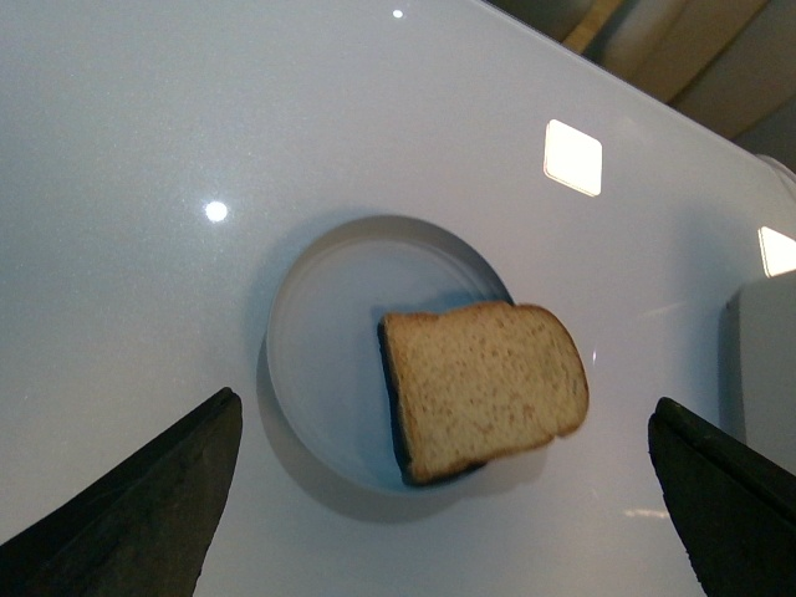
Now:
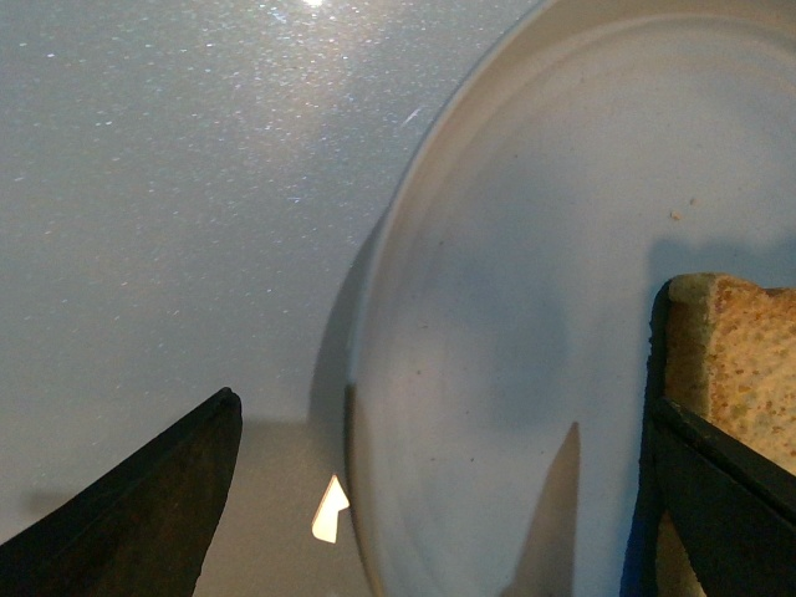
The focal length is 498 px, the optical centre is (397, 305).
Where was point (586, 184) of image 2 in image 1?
[342, 293]
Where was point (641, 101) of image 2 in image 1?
[357, 264]
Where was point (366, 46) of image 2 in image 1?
[261, 262]
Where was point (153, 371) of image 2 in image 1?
[203, 370]
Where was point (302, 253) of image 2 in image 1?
[248, 327]
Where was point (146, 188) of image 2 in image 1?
[196, 313]
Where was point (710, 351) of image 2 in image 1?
[389, 335]
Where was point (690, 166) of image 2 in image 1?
[380, 281]
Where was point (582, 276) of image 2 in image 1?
[347, 322]
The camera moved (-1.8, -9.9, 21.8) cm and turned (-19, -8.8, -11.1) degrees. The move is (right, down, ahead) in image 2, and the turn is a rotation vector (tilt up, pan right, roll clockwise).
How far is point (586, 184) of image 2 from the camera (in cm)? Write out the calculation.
In image 1: (342, 293)
Lens distortion: small
With the camera's turn undone = (342, 293) rotated by (19, 8.8, 11.1) degrees = (438, 118)
Shift in x = 438 - 586 = -148 px
Pixels from centre = 438 - 397 = 41 px
Depth = (focal length * move right - pixels from centre * move ahead) / shift = (498 * (-1.8) - 41 * 21.8) / (-148) = (-896.4 - 893.8) / (-148) = -1790.2 / (-148) = 12.1 cm
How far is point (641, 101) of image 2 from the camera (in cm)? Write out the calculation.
In image 1: (357, 264)
Lens distortion: small
With the camera's turn undone = (357, 264) rotated by (19, 8.8, 11.1) degrees = (460, 87)
Shift in x = 460 - 641 = -181 px
Pixels from centre = 460 - 397 = 63 px
Depth = (focal length * move right - pixels from centre * move ahead) / shift = (498 * (-1.8) - 63 * 21.8) / (-181) = (-896.4 - 1373.4) / (-181) = -2269.8 / (-181) = 12.5 cm
